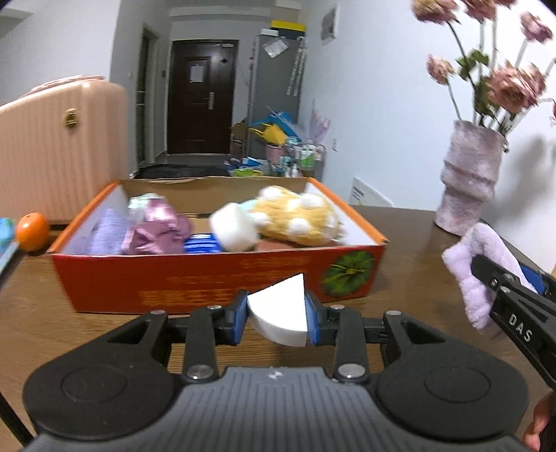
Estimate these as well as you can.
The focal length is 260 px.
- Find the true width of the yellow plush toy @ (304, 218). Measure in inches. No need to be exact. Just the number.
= 2
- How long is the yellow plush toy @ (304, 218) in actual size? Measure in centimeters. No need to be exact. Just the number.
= 10
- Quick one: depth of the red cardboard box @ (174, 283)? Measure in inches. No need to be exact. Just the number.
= 8
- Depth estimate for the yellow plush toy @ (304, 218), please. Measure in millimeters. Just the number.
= 256
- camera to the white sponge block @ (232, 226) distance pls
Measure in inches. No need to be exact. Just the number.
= 11
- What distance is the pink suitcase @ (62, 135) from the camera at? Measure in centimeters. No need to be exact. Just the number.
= 26
